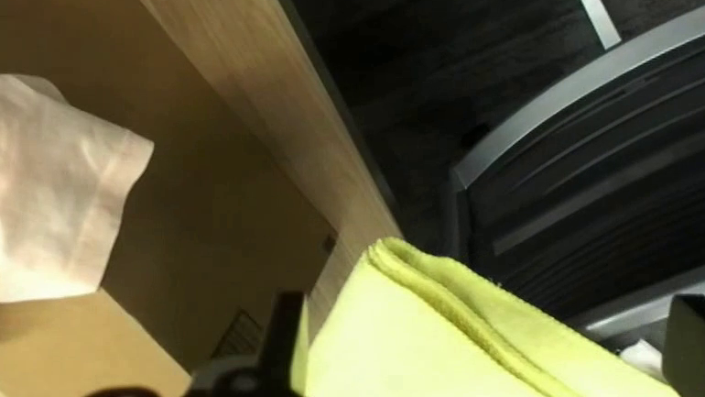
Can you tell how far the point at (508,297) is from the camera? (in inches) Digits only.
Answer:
10.4
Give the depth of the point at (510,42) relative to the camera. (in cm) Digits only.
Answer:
130.7
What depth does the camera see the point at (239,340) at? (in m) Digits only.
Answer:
0.481
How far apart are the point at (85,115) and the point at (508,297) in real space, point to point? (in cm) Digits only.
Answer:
29.0
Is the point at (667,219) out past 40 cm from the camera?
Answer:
Yes.
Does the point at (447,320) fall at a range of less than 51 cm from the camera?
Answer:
Yes.
